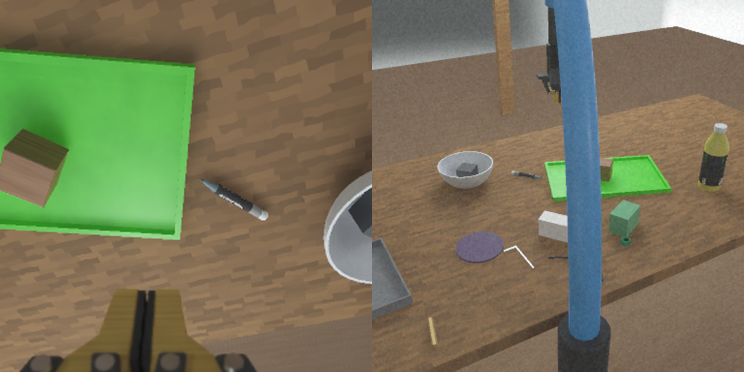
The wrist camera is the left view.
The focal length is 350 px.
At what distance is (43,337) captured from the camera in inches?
20.32

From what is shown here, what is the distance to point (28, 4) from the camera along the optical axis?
297 mm

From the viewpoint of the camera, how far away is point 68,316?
0.490 m

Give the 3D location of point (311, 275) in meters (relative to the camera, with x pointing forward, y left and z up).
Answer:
(0.447, -0.165, -0.120)

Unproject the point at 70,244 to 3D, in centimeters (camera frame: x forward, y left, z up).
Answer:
(42.1, 14.2, -7.4)

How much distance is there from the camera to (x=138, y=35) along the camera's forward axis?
1.011 ft

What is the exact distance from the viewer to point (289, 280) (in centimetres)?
45.2

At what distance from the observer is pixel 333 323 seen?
1.805 meters

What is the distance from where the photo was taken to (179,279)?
0.451 m

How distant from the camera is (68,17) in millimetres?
302

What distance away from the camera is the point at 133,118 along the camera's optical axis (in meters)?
0.340
